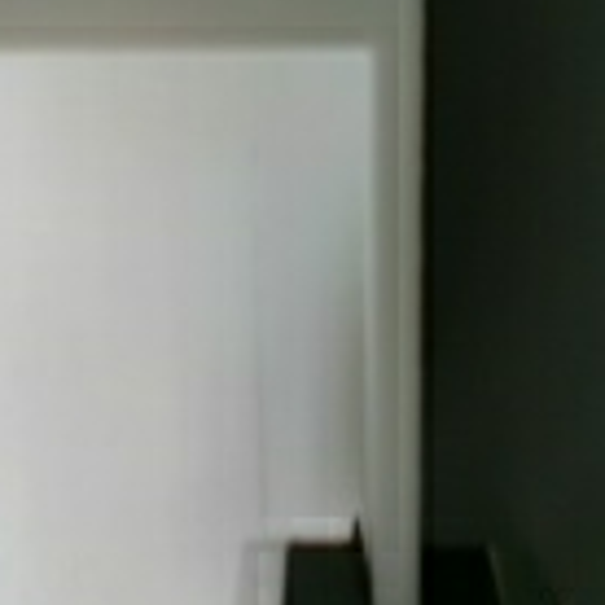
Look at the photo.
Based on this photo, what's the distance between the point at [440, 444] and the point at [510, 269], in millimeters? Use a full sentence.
The 3D distance between the point at [440, 444] and the point at [510, 269] comes to 34 mm.
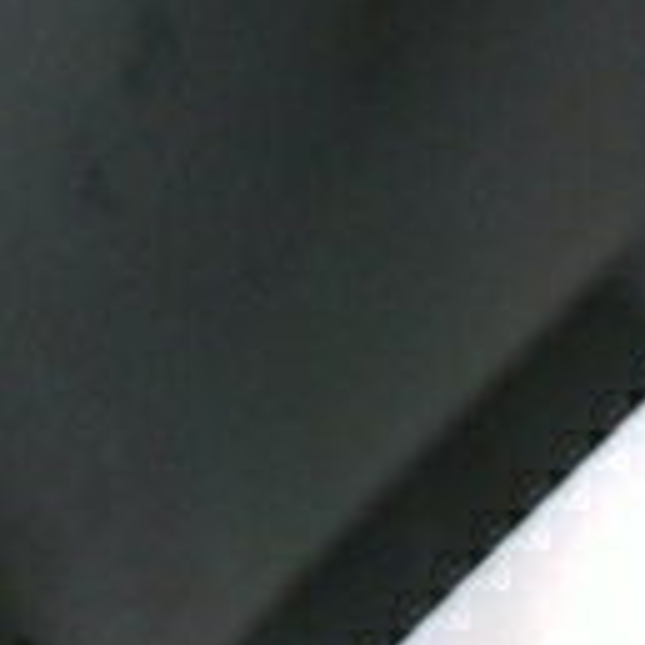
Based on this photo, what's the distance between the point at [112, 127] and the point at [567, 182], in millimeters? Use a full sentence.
The 3D distance between the point at [112, 127] and the point at [567, 182] comes to 89 mm.
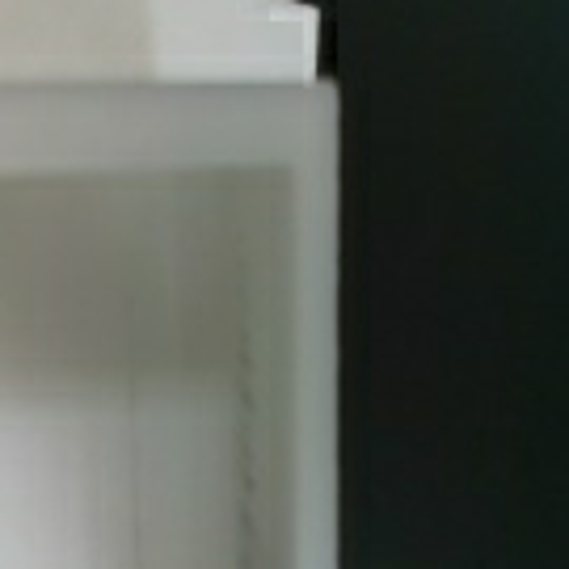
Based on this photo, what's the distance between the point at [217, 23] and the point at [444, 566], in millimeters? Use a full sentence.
The 3D distance between the point at [217, 23] and the point at [444, 566] comes to 125 mm.
